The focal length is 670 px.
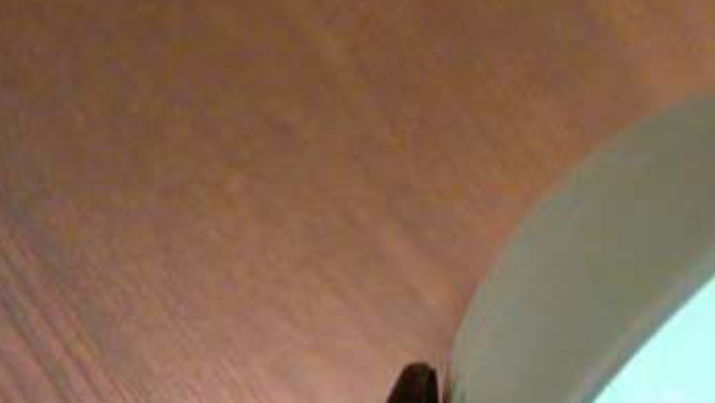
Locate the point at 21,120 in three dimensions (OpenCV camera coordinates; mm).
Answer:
(-116, -29, 251)

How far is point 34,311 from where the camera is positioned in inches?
10.31

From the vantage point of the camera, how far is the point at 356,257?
268 mm

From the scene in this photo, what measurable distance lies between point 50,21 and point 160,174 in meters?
0.06

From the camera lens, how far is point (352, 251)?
26.7cm

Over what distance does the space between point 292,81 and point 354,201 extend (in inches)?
2.02

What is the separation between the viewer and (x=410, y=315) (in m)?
0.27

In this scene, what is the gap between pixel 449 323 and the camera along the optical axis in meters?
0.28

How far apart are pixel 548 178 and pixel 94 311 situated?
0.593 feet

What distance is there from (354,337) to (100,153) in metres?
0.12

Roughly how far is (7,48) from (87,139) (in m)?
0.04

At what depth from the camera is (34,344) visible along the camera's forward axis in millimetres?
264

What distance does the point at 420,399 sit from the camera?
0.08 m

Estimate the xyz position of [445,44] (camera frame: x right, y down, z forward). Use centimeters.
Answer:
(3.5, -6.1, 25.8)

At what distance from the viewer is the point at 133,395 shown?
270 millimetres

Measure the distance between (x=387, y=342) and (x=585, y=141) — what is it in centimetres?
11.5

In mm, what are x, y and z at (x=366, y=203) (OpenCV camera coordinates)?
(4, 1, 265)

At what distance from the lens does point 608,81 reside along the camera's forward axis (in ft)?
0.87
